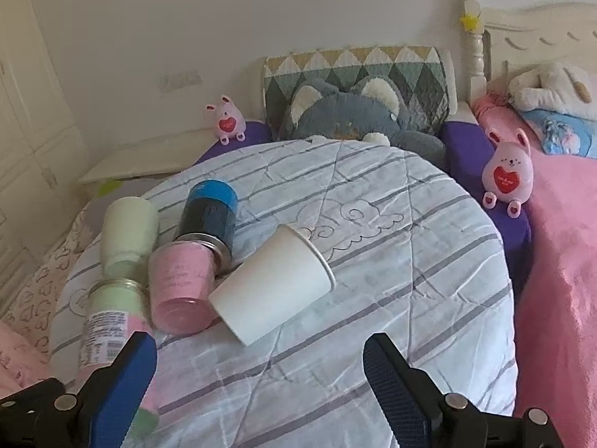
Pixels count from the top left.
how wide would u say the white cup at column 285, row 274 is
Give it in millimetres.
Approximately 60 mm
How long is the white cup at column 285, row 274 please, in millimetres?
Approximately 88 mm
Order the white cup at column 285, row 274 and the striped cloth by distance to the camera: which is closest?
The striped cloth
